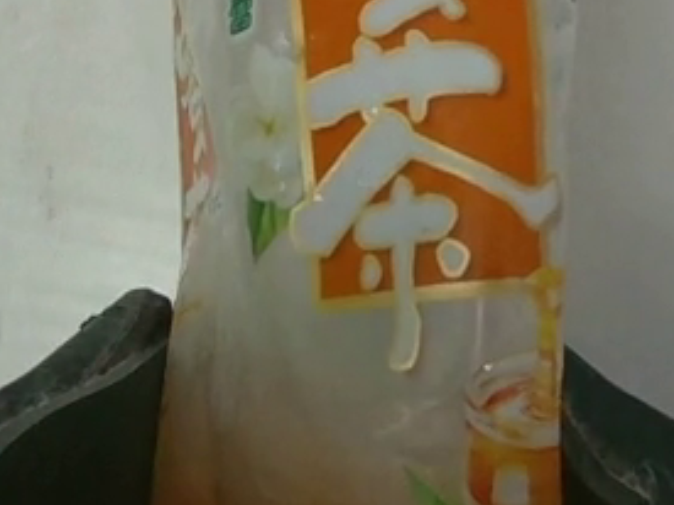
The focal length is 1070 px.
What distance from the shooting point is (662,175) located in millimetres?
151

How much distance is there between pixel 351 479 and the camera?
0.288 ft

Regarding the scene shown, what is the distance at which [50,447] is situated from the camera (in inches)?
3.60

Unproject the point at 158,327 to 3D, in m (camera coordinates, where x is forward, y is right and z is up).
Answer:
(0.132, -0.022, -0.009)

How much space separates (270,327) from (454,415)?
1.7 cm

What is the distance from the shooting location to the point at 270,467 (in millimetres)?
92

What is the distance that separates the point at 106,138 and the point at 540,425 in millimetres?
107

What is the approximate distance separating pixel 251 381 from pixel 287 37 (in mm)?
29

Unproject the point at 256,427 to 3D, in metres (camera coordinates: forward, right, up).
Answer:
(0.092, -0.007, -0.015)

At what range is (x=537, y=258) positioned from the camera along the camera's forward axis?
8.8cm

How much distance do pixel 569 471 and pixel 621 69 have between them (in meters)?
0.082

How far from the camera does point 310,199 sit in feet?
0.290

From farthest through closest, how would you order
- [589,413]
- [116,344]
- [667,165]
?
1. [667,165]
2. [116,344]
3. [589,413]

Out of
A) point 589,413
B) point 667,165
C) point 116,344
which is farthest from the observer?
point 667,165

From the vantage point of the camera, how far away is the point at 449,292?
0.086 meters

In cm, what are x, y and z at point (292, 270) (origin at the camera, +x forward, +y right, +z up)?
(8.9, -0.4, -0.1)

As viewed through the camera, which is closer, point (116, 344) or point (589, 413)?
point (589, 413)

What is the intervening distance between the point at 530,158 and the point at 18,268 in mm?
111

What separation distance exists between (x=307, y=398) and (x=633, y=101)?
86 mm

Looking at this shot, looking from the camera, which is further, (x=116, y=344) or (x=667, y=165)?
(x=667, y=165)

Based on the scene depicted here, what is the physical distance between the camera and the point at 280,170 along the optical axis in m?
0.090

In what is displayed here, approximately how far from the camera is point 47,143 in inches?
6.94
